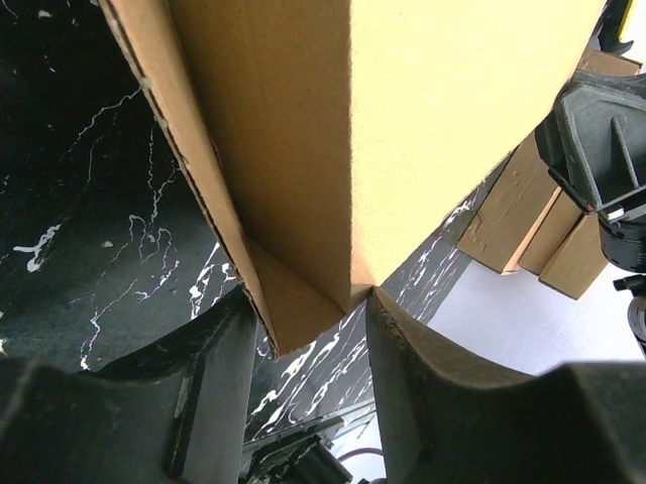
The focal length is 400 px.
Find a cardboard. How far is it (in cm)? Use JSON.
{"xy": [577, 262], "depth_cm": 47.8}
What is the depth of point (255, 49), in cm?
7.9
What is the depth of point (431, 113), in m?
0.10
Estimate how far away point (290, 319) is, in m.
0.13
